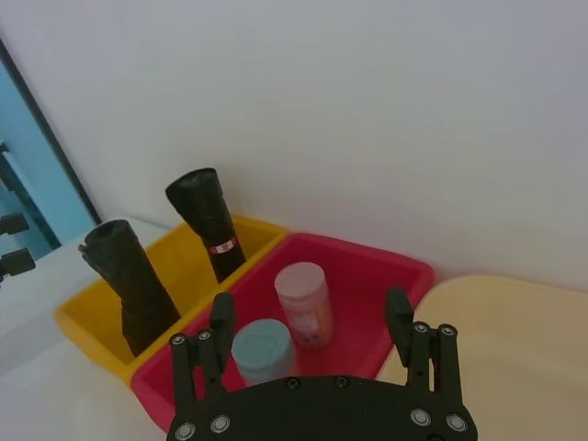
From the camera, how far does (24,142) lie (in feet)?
4.017

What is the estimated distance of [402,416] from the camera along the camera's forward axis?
0.323 ft

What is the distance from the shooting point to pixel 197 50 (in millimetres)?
402

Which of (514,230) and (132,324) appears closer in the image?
(514,230)

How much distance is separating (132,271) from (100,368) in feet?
0.513

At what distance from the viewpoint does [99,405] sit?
15.12 inches

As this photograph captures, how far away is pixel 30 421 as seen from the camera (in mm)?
390

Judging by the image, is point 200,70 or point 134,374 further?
point 200,70

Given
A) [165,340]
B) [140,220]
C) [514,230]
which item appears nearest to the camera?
[514,230]

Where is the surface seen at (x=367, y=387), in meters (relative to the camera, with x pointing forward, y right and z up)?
(0.107, 0.021, -0.050)

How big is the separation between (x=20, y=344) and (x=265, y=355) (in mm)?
412

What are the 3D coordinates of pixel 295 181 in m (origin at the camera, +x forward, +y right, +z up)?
(0.421, 0.000, 0.045)

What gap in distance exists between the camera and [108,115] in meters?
0.613

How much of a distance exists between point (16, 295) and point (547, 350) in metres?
0.728

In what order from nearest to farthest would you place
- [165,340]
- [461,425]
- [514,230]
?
[461,425]
[514,230]
[165,340]

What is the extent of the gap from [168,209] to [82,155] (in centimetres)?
29.7

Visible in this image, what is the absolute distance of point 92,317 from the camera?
1.446 ft

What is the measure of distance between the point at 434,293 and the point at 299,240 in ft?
0.583

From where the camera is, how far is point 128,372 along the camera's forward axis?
1.037 ft

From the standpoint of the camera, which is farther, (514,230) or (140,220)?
(140,220)

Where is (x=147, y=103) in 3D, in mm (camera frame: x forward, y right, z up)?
(520, -214, 170)

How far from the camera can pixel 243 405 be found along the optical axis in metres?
0.103

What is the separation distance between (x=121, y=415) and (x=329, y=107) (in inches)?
14.72
